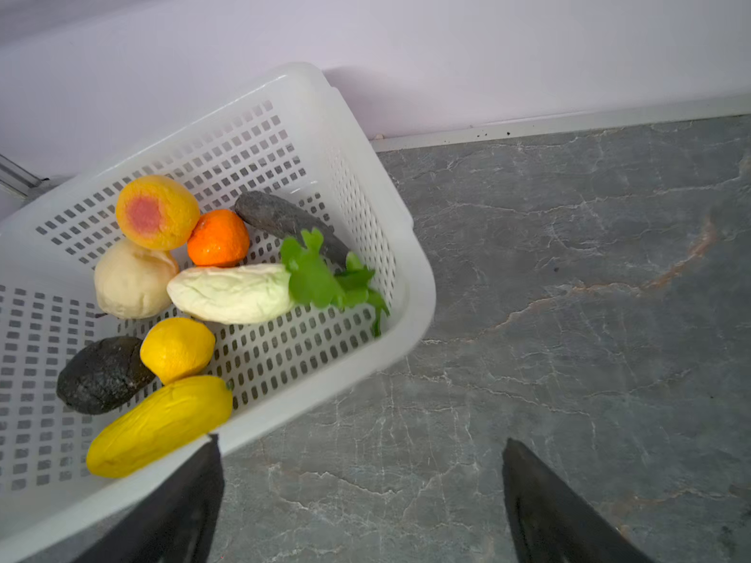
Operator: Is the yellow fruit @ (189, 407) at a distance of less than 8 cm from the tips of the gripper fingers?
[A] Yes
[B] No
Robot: B
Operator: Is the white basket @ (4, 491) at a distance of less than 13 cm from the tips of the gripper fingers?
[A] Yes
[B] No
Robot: B
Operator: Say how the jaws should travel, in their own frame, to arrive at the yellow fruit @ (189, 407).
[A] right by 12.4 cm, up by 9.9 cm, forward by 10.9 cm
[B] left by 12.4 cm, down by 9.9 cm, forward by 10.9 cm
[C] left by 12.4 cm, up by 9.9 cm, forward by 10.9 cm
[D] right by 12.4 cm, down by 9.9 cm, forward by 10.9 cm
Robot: B
